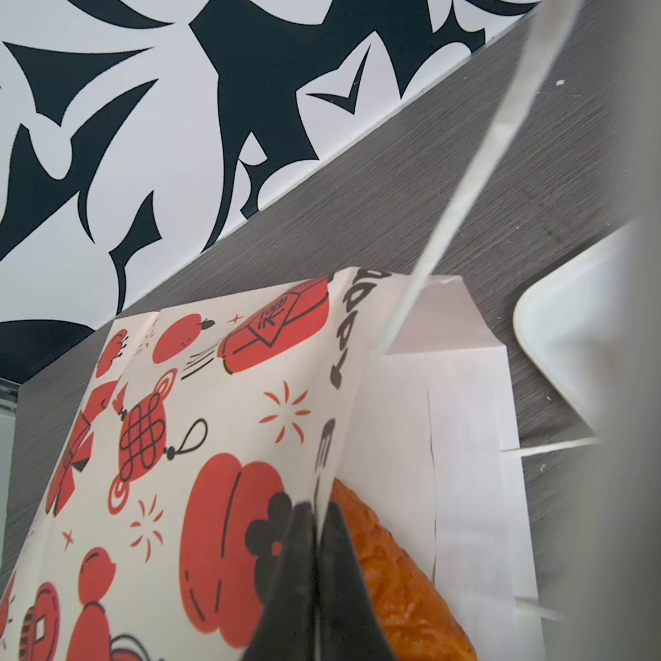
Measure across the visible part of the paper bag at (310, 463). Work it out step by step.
True size ~ 27.4 cm
Endpoints: (57, 465), (501, 463)
Apparent size = sqrt((501 - 57)**2 + (465 - 463)**2) = 444 px
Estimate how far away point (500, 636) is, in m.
0.200
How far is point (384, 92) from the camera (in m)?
0.448
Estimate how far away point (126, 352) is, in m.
0.239
